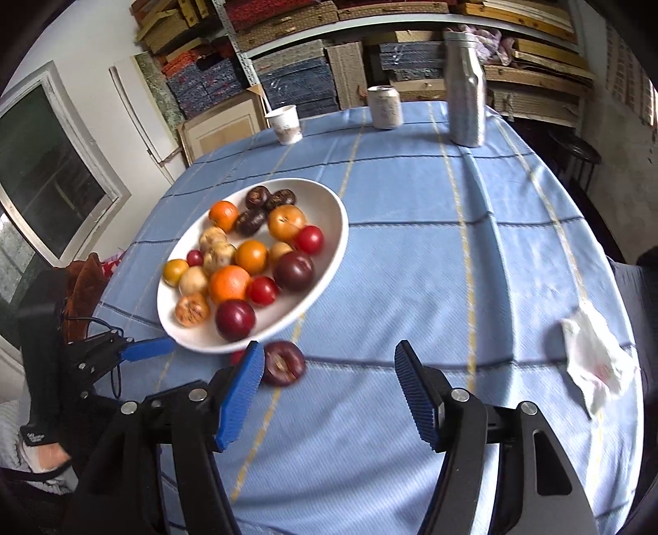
Q: From the camera, how far is pixel [451, 212]? Measure in meters.
A: ~0.273 metres
Q: From the camera, how far is pixel [339, 131]? Measure in meters.
A: ~0.499 metres
Q: From the camera, how far is pixel [339, 268]? Measure in meters.
A: ~0.269 metres
Q: From the camera, how far is pixel [304, 453]? Measure in meters.
A: ~0.165 metres
Q: From the camera, how far is pixel [278, 350]? Measure in meters.
A: ~0.203 metres
Q: From the camera, how far is pixel [379, 359]? Measure in meters.
A: ~0.200 metres
